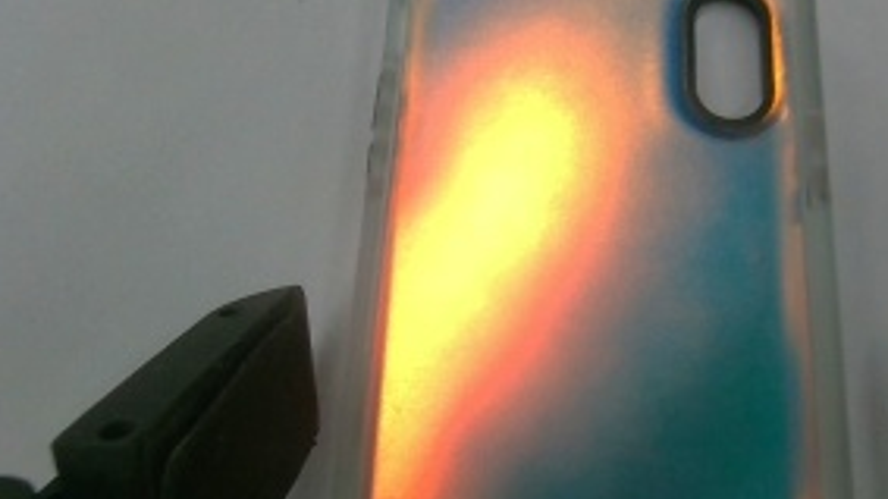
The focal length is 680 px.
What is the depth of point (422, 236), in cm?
11.5
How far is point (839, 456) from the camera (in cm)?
10.8
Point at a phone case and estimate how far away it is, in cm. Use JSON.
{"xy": [594, 305], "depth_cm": 11.3}
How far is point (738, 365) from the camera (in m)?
0.111
